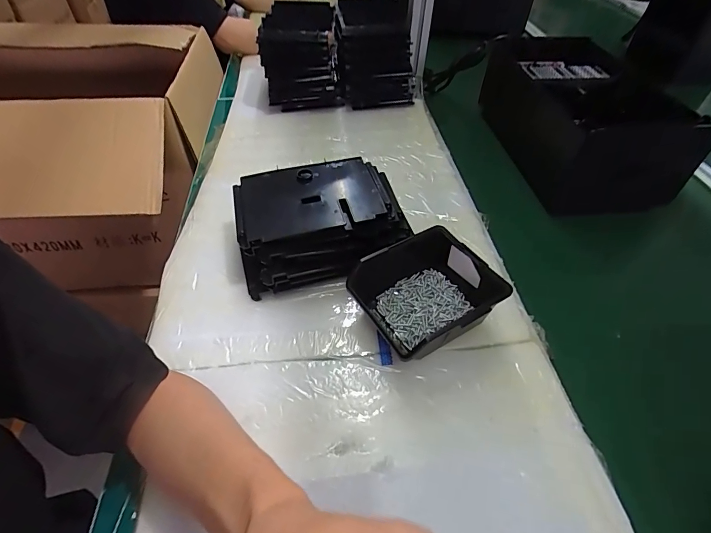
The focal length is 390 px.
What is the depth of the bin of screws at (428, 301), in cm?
43.2
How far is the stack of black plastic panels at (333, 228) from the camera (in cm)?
50.2
